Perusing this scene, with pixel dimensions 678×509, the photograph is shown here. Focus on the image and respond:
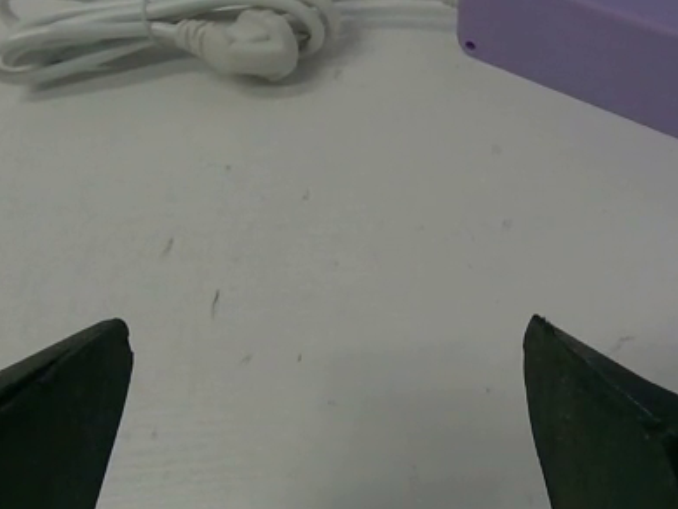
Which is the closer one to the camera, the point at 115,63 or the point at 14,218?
the point at 14,218

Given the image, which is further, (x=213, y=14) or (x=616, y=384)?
(x=213, y=14)

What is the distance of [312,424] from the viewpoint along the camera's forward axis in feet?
0.795

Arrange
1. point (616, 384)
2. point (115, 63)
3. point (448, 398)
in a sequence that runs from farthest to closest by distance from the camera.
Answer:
1. point (115, 63)
2. point (448, 398)
3. point (616, 384)

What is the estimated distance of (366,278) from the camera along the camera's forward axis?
0.893ft

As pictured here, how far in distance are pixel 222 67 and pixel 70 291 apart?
0.125 m

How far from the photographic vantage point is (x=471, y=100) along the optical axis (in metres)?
0.318

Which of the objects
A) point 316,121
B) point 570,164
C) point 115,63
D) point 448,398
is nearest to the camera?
point 448,398

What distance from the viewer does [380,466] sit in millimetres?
232

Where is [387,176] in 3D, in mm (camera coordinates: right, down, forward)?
(21, -34, 299)

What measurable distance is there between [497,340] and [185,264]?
0.130m

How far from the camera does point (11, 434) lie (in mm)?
101

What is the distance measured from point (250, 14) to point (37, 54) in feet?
0.374

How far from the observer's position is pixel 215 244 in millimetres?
289

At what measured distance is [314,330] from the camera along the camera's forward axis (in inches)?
10.33

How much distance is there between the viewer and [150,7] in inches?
12.79

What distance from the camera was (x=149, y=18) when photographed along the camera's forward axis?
0.328 meters

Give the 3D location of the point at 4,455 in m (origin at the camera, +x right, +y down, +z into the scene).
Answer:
(-0.048, 0.029, 0.098)

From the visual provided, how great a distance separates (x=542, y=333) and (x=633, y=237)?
0.157 metres

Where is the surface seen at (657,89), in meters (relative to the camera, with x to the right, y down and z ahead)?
(0.132, -0.068, 0.280)

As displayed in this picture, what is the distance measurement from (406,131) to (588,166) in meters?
0.080

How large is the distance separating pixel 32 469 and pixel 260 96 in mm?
253
